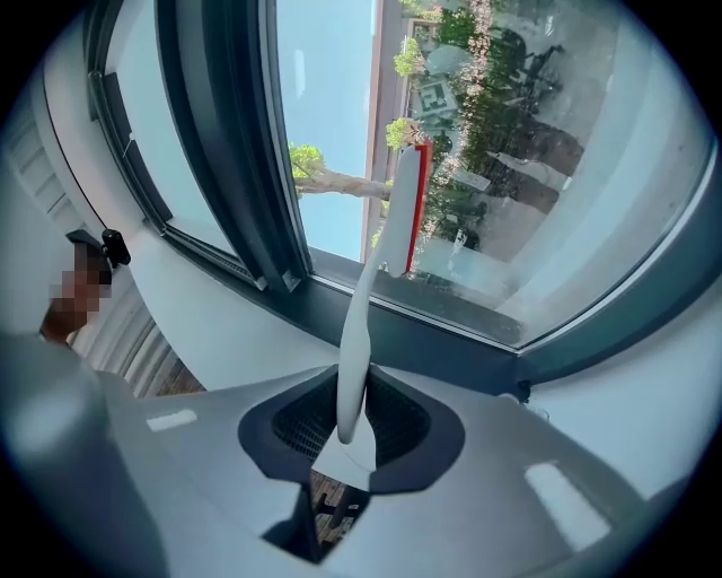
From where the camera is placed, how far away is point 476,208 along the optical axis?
0.622 ft

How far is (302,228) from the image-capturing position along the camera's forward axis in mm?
347

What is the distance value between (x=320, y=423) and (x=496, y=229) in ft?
0.938

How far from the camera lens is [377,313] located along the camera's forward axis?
385 mm

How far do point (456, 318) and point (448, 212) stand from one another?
0.253m

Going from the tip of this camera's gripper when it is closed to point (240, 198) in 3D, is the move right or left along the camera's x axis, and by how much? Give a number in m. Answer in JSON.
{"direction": "left", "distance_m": 0.168}

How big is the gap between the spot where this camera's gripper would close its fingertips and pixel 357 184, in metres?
0.243

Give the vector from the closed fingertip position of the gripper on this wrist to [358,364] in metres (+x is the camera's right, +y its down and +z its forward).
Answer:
(0.005, -0.007, -0.011)

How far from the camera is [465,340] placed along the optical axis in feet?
1.150

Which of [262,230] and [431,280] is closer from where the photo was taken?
[262,230]

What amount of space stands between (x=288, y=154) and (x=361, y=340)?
0.296m

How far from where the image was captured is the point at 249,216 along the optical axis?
22.4cm

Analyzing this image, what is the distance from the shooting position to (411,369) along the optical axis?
1.053 feet

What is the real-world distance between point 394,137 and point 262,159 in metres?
0.187

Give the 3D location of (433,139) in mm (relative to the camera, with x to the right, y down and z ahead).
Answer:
(82, -167, 151)

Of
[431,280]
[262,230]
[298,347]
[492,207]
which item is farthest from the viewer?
[298,347]

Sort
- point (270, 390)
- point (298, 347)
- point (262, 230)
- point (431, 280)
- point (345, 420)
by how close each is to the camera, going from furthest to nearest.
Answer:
point (298, 347), point (431, 280), point (262, 230), point (345, 420), point (270, 390)

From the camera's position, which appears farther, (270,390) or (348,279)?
(348,279)

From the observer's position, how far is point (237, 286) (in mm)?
412

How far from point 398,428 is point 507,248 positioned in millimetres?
269

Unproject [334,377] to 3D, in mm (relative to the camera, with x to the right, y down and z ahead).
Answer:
(-16, 55, 94)

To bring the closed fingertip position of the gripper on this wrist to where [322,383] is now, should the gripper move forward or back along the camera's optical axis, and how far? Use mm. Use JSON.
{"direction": "back", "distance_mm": 24}

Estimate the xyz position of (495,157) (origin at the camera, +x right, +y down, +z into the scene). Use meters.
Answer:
(0.151, -0.144, 0.134)

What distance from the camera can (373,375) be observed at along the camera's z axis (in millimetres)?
92

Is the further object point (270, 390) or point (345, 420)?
point (345, 420)

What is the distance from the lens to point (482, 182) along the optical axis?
0.535 feet

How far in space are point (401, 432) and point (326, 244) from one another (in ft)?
1.142
